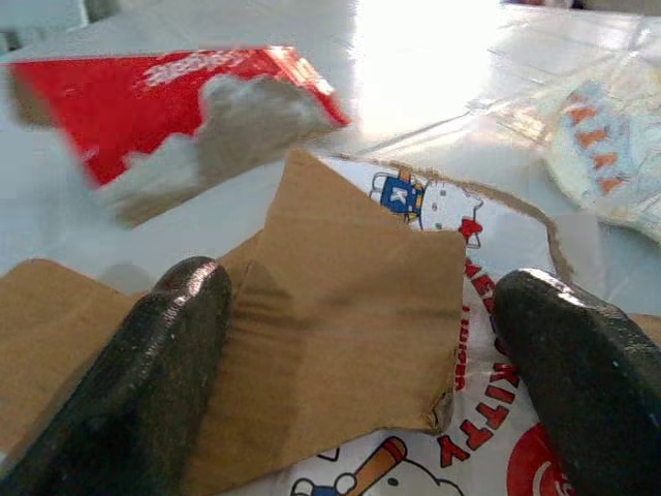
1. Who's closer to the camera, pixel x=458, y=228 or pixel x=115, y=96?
pixel x=458, y=228
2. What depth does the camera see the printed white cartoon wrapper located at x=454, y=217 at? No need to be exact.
about 13 centimeters
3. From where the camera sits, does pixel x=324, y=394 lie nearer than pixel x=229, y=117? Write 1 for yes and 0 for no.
1
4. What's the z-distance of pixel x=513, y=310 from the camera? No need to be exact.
about 9 centimeters
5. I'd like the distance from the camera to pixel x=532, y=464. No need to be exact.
about 8 centimeters
